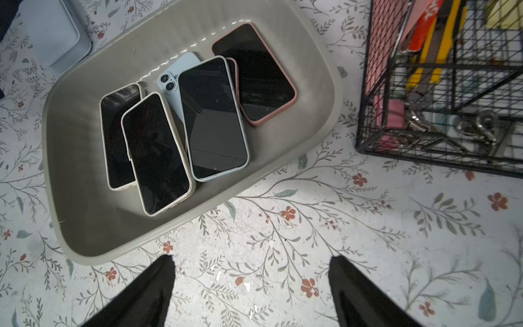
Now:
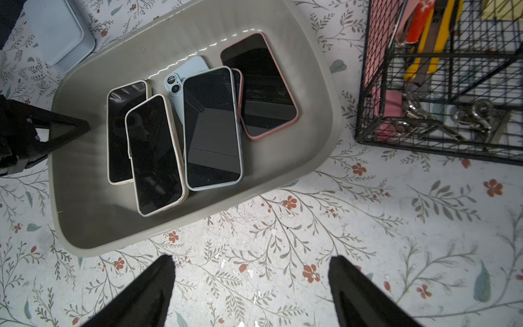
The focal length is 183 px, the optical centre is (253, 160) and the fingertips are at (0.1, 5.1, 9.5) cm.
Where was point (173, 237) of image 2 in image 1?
[167, 247]
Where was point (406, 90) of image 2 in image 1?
[408, 99]
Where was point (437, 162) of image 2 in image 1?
[440, 174]
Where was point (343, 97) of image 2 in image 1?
[344, 105]
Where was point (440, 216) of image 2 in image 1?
[443, 230]
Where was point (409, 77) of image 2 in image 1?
[412, 87]
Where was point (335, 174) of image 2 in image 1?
[335, 184]
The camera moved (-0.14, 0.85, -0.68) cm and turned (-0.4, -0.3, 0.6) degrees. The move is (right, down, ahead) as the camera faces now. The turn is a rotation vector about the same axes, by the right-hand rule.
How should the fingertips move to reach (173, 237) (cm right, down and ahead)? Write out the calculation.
In image 1: (167, 247)
Lens distortion: small
With the camera's turn undone = (167, 247) rotated by (0.4, 0.3, -0.6) degrees = (169, 246)
Disparity in y = 246 - 237 = 9 px, too small to triangulate
Depth by eye: about 24.9 cm
Right of the camera: about -10.8 cm
Down from the camera: about 9.8 cm
Offset = (right, down, depth) - fingertips = (-10.8, 9.8, 24.9) - (0.1, 5.1, 9.5) = (-10.9, 4.7, 15.4) cm
Between the fingers? no
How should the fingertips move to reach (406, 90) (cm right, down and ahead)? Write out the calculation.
In image 1: (408, 99)
Lens distortion: small
With the camera's turn undone = (408, 99) rotated by (0.4, 0.3, -0.6) degrees = (409, 96)
Disparity in y = 96 - 90 = 6 px, too small to triangulate
Depth by eye: about 21.7 cm
Right of the camera: about 18.2 cm
Down from the camera: about -7.8 cm
Offset = (right, down, depth) - fingertips = (18.2, -7.8, 21.7) - (0.1, 5.1, 9.5) = (18.1, -12.9, 12.2) cm
Between the fingers? no
